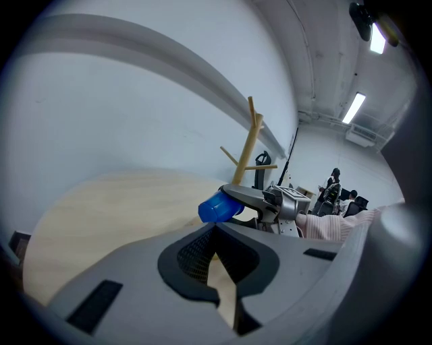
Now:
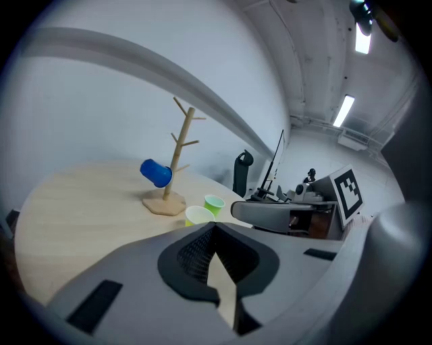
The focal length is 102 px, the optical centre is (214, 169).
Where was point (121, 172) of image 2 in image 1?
[136, 193]
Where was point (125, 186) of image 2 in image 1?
[151, 218]
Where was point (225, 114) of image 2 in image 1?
[241, 112]
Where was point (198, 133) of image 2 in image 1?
[213, 132]
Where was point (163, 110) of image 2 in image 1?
[176, 108]
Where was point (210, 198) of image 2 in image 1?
hidden
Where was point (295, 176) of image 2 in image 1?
[303, 172]
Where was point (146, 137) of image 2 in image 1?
[159, 141]
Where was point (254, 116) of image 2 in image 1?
[269, 113]
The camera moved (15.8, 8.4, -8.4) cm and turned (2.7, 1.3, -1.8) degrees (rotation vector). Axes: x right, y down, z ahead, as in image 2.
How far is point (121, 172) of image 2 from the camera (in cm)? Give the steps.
Match in image 1: (136, 193)
Lens distortion: too large to triangulate
Depth ≈ 40.4 cm
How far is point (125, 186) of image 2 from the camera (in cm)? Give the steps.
Match in image 1: (151, 218)
Lens distortion: too large to triangulate
Depth ≈ 32.5 cm
